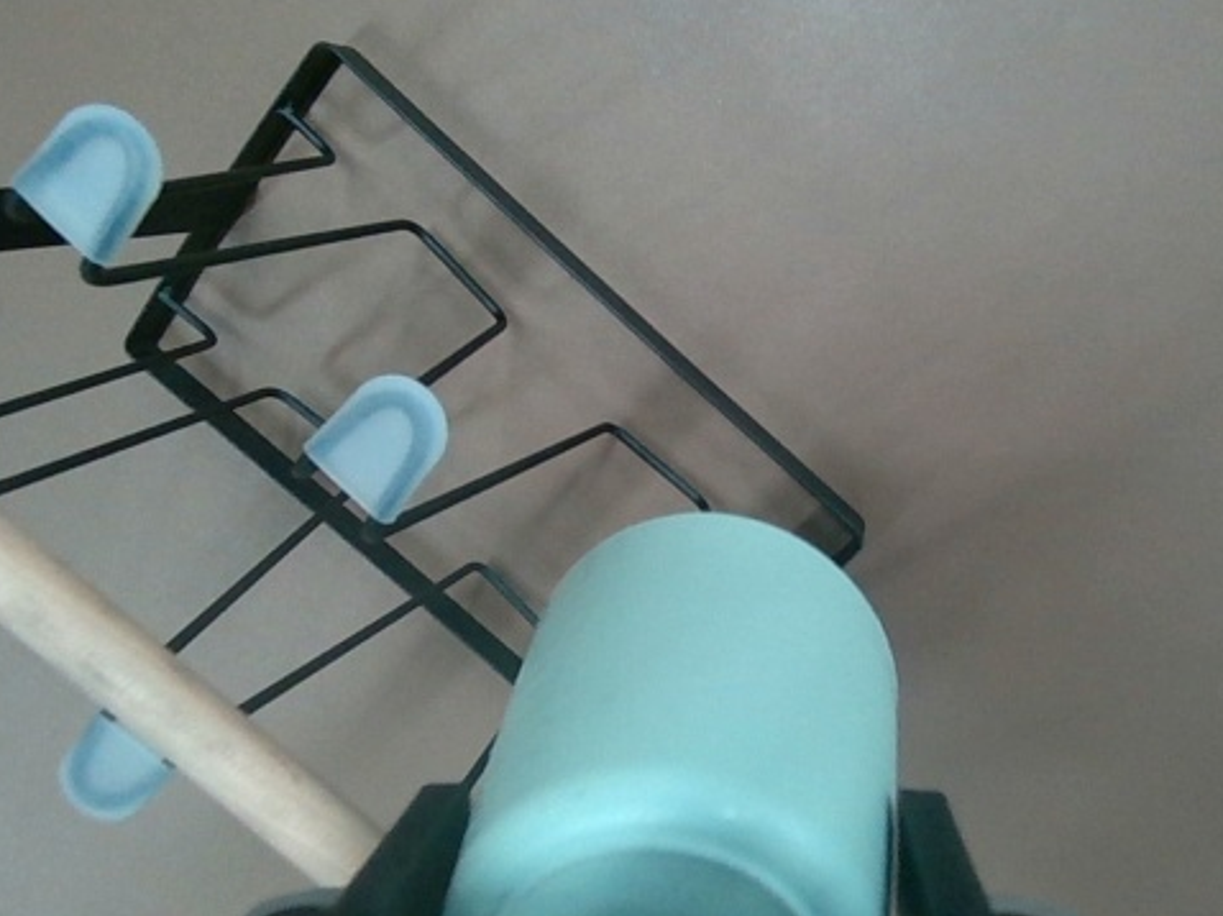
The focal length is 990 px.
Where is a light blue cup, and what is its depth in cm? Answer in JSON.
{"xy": [666, 909], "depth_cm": 11.9}
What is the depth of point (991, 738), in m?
0.346
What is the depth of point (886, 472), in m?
0.322
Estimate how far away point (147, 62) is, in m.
0.314
